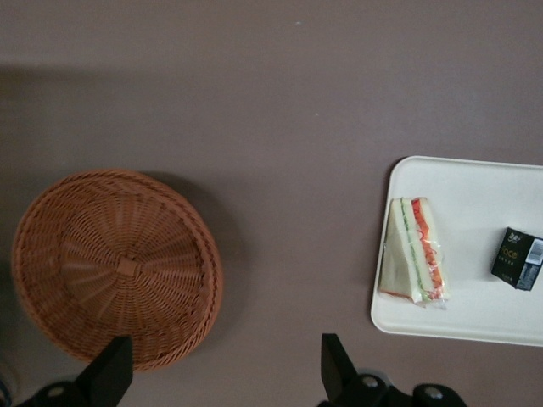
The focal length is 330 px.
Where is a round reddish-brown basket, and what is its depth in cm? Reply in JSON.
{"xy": [111, 264], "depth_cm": 49.2}
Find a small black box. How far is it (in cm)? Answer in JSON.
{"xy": [517, 259], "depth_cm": 43.5}
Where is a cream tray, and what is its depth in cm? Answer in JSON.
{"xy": [475, 191], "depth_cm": 46.4}
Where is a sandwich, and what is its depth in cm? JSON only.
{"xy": [411, 249], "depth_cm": 45.4}
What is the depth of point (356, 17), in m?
0.436
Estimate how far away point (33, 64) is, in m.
0.461
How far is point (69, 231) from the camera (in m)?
0.482
